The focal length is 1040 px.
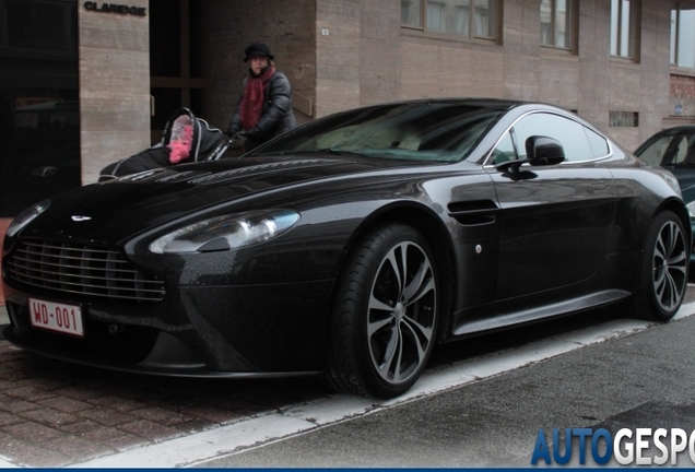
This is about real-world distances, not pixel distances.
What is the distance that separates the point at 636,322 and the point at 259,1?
855cm

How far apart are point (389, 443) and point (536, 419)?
29.5 inches

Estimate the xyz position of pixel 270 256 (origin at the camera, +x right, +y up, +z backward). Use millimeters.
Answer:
(-312, -82, -4199)

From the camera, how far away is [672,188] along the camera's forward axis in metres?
6.89

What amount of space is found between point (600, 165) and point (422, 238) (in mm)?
1981

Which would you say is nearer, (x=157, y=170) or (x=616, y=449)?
(x=616, y=449)

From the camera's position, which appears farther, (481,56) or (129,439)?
(481,56)

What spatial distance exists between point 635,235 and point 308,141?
2132 millimetres

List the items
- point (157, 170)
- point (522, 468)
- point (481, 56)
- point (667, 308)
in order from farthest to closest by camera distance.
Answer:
point (481, 56), point (667, 308), point (157, 170), point (522, 468)

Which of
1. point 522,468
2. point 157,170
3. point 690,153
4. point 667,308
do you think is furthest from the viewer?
point 690,153

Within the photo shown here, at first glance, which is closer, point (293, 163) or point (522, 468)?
point (522, 468)

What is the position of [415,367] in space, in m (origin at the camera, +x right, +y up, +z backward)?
(0.31, -0.61, -4.78)

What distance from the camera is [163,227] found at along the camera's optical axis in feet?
14.0

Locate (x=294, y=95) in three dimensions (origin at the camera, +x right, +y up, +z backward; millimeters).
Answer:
(-700, 1855, -13695)

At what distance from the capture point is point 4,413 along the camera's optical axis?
14.2 feet

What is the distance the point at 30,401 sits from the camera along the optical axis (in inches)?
178

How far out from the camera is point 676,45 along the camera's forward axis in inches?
967

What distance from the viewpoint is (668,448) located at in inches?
159

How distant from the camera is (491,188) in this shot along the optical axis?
527 cm

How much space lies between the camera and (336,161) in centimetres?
529

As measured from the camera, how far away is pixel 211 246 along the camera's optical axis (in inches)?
164

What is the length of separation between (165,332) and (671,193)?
3933mm

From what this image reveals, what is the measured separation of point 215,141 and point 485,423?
353 cm
